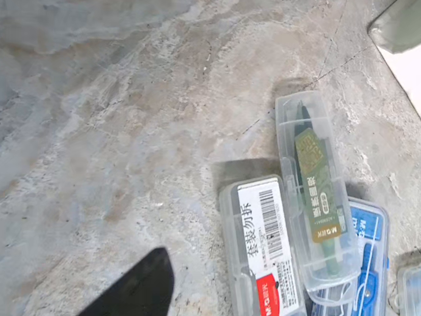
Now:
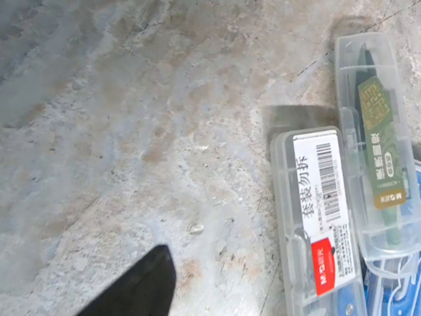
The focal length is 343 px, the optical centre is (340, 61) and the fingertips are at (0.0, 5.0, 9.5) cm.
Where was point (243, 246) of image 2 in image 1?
[197, 290]
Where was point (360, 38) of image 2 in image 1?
[296, 97]
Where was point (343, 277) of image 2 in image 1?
[287, 307]
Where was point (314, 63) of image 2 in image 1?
[257, 122]
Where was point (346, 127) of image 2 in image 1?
[286, 174]
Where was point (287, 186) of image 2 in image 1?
[233, 231]
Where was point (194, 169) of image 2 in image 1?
[151, 225]
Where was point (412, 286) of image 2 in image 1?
[354, 312]
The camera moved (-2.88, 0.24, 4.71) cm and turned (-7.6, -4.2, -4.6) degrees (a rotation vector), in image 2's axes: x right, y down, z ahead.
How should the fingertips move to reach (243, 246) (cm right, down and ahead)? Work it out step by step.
In image 1: (197, 290)
Lens distortion: small, but non-square pixels can throw off triangulation
Estimated depth ≈ 18.9 cm
Right of the camera ≈ -5.3 cm
Down from the camera ≈ 9.5 cm
From the fingertips = (right, down, depth) - fingertips = (-5.3, 9.5, 18.9) - (0.0, 5.0, 9.5) = (-5.3, 4.5, 9.4) cm
Is that point where the fingertips would close? no
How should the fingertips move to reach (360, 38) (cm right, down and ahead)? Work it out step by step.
In image 1: (296, 97)
Lens distortion: small
Corrected for the turn = (296, 97) rotated by (7.6, 4.2, 4.6) degrees = (321, 49)
Shift in x = 321 - 360 = -39 px
Pixels from centre = 321 - 340 = -19 px
Depth = (focal length × move right - pixels from centre × move ahead) / shift = (343 × (-2.88) - (-19) × 4.71) / (-39) = (-987.84 - (-89.49)) / (-39) = -898.35 / (-39) = 23.0 cm
Right of the camera = (x - centre x) × depth / focal length = (360 - 340) × 23.0 / 343 = 1.3 cm
Down from the camera = (y - centre y) × depth / focal length = (38 - 61) × 23.0 / 343 = -1.5 cm
From the fingertips = (right, down, depth) - fingertips = (1.3, -1.5, 23.0) - (0.0, 5.0, 9.5) = (1.3, -6.5, 13.5) cm
Is that point where the fingertips would close? no
